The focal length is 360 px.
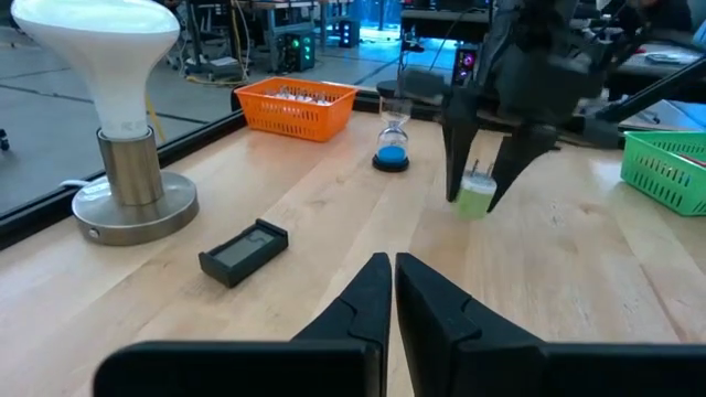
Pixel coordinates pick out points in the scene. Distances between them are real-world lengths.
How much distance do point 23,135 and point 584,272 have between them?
3283 millimetres

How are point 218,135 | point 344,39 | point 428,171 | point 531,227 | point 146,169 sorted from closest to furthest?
point 146,169 → point 531,227 → point 428,171 → point 218,135 → point 344,39

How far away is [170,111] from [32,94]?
4.735ft

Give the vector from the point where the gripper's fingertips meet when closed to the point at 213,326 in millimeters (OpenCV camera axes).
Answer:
(-100, 60, 115)

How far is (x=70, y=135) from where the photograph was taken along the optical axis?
2449mm

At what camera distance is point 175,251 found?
0.285 meters

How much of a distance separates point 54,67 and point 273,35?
253.4 centimetres

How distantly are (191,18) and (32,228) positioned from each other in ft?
14.215

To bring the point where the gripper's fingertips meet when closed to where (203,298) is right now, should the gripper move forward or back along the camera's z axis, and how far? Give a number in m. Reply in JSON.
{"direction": "forward", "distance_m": 0.134}

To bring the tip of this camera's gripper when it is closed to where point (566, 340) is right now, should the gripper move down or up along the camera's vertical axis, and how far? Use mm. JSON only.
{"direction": "down", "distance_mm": 70}

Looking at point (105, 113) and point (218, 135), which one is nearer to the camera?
point (105, 113)

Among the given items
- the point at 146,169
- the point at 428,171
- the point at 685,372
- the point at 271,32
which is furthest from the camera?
the point at 271,32

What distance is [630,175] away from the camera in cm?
42.0

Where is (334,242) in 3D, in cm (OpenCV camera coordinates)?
(-1.8, 3.4, 30.6)

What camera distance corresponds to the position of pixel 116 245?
0.288 m

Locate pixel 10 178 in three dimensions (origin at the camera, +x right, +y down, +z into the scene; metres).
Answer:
(-1.860, -0.130, 1.906)

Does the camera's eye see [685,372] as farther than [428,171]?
No

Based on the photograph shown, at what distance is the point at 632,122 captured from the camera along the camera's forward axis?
59.3cm

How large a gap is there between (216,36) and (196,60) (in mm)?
458

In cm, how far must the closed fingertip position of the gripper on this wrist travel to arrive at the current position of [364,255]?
18.5

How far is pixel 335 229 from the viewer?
1.059 ft

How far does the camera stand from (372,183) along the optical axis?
0.403 metres

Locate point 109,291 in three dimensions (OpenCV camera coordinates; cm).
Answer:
(-17.0, 6.2, 24.5)

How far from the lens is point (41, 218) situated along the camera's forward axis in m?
0.304

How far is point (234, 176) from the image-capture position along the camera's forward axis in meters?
0.402

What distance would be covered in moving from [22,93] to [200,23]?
1.794 m

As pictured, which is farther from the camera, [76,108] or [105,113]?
[76,108]
